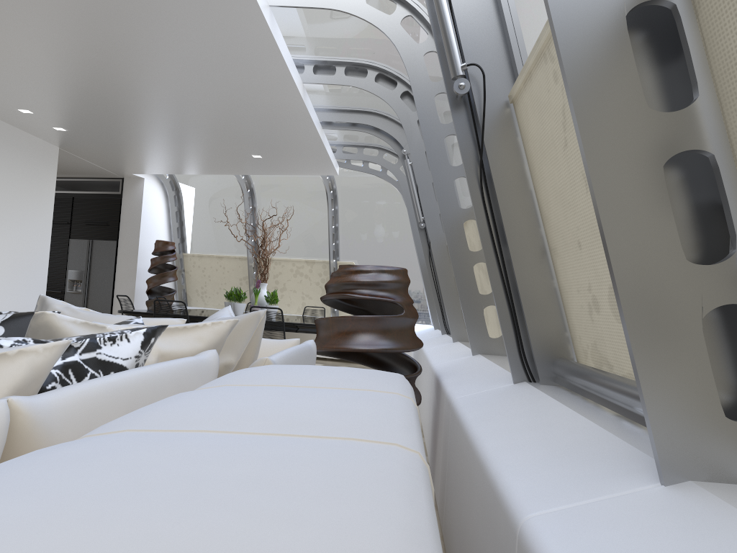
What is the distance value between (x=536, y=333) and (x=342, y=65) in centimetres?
409

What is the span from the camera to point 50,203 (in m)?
8.83

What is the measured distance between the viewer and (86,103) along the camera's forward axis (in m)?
6.67

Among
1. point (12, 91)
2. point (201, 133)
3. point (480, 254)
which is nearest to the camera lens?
point (480, 254)

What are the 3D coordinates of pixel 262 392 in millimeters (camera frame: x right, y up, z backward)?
(-180, -197, -1084)

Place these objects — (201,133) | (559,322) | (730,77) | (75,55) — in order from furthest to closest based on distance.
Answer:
(201,133)
(75,55)
(559,322)
(730,77)

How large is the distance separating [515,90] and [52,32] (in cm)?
393

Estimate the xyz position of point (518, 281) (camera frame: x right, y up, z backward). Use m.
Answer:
(0.62, -0.02, -2.65)

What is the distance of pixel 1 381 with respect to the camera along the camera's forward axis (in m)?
0.95

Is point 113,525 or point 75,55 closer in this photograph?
point 113,525

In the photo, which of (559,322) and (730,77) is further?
(559,322)

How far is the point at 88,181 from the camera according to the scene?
459 inches

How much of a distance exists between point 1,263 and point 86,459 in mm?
8366

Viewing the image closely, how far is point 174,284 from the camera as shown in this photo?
12.0 m

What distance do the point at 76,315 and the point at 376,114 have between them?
18.1 feet

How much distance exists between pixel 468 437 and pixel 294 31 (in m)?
4.29

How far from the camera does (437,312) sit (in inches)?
289

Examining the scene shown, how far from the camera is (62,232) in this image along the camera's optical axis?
11.4m

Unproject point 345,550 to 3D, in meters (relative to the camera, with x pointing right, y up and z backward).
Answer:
(-0.02, -0.18, -0.43)

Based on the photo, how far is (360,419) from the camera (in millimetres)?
902

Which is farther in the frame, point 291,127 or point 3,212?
point 3,212

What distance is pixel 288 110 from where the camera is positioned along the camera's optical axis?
643 centimetres

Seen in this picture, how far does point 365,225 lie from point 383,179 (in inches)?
42.5
